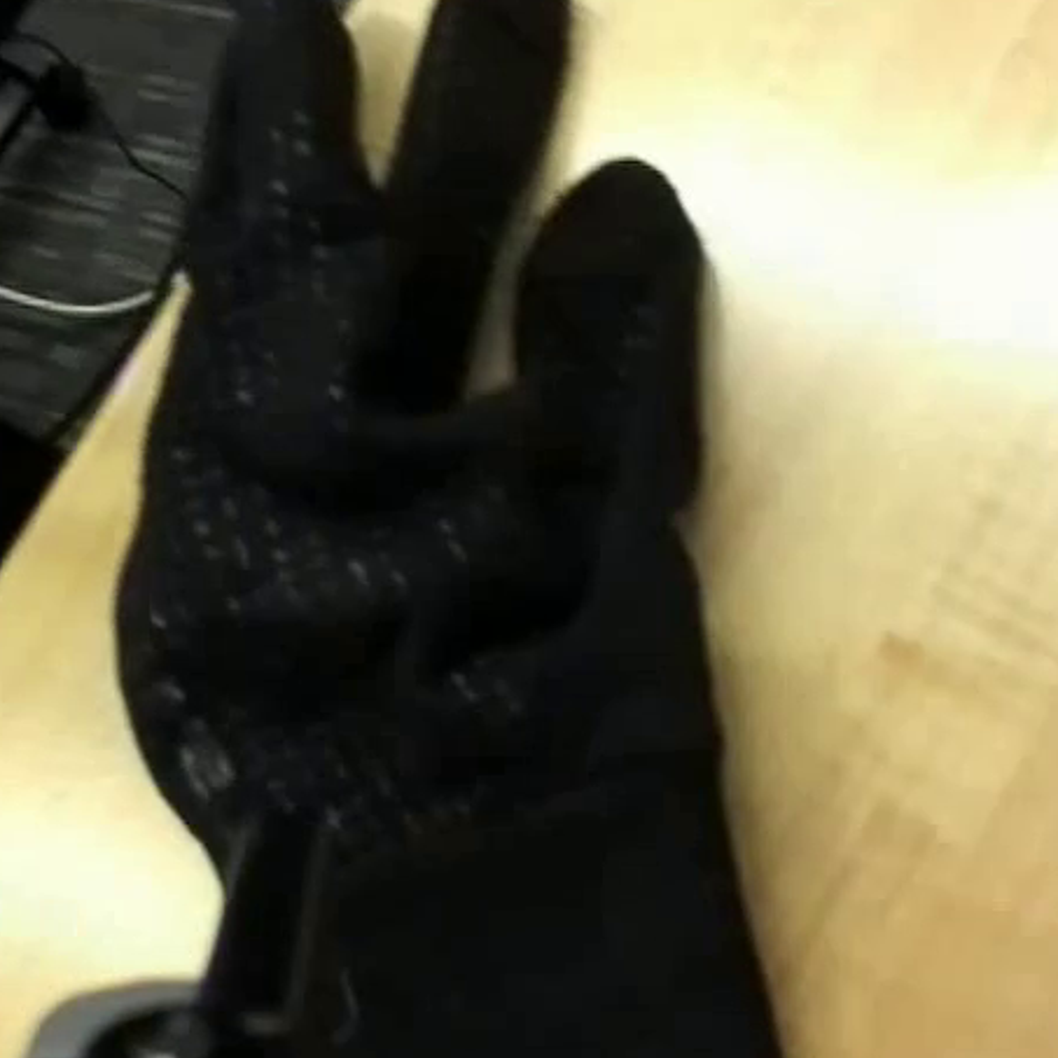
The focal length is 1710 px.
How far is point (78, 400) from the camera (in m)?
1.570
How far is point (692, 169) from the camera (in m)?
0.294
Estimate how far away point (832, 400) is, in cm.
27.4
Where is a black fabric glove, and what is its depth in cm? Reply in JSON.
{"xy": [409, 627], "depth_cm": 25.6}
